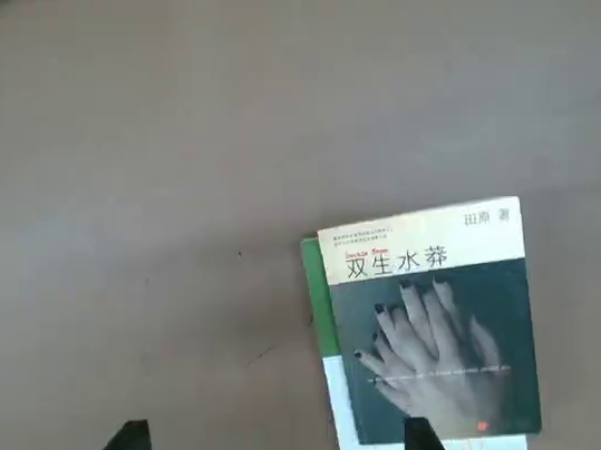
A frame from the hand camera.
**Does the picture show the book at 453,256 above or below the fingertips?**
Above.

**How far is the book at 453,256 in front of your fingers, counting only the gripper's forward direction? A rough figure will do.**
Around 0.21 meters.

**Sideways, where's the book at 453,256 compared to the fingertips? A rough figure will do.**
Right by 0.13 meters.

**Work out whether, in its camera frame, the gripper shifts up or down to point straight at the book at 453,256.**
Up.

